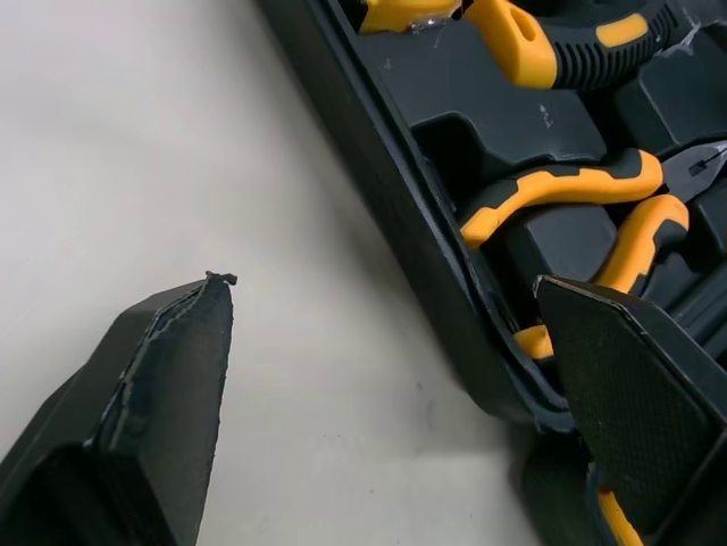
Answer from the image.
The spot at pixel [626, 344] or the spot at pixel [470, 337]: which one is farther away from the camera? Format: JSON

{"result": "spot at pixel [470, 337]"}

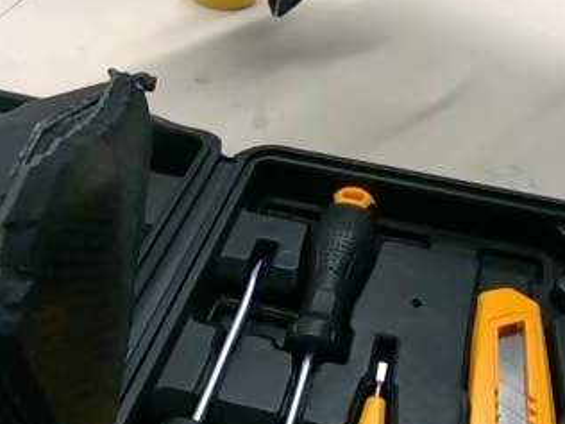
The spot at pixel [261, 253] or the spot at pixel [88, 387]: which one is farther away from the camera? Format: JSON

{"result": "spot at pixel [261, 253]"}

